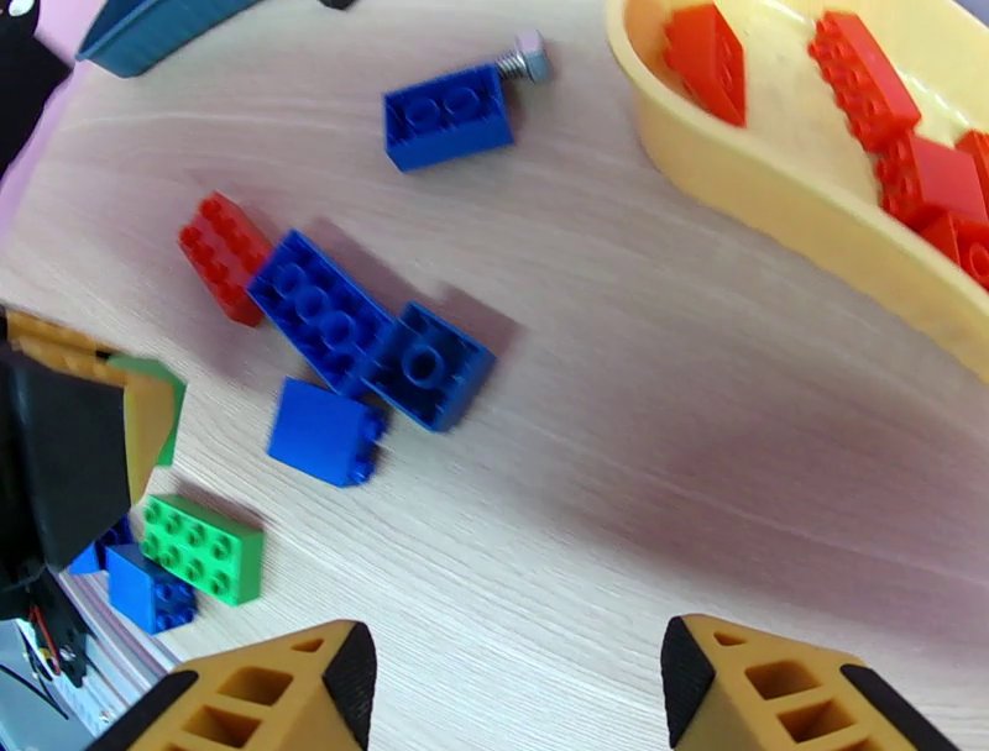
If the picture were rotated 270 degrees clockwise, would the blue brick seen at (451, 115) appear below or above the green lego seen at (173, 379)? above
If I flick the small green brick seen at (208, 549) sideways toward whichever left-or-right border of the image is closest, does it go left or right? left
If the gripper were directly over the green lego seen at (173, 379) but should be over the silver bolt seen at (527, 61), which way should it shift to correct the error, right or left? right
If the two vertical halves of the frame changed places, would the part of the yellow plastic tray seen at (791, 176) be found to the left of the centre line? yes
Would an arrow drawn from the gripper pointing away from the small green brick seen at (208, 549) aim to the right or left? right
